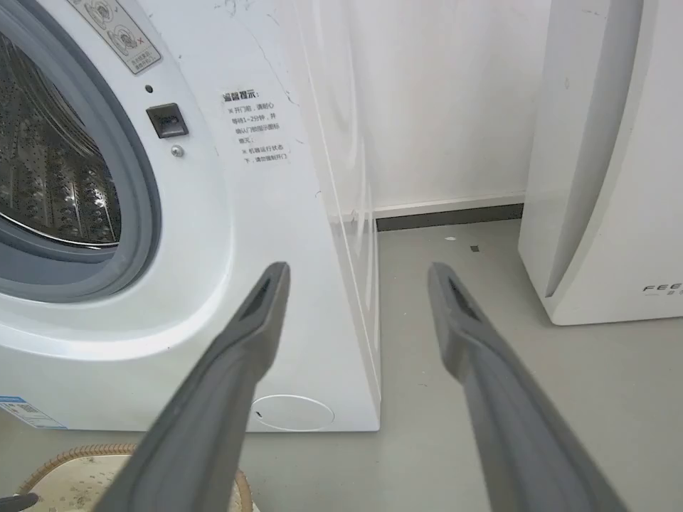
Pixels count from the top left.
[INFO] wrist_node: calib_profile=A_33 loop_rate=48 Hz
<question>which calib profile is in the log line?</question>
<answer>The calib profile is A_33.</answer>
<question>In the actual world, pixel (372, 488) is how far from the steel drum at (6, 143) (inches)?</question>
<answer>25.6</answer>
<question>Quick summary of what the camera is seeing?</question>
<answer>A gripper's two fingers point toward a front-loading washing machine with its drum visible, with another white appliance to the right and part of a basket on the floor at the lower left.</answer>
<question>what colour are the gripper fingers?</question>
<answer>Dark grey</answer>
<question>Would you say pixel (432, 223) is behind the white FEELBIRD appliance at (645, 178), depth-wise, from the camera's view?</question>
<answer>Yes.</answer>
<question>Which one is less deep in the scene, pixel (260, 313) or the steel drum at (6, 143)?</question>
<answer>pixel (260, 313)</answer>
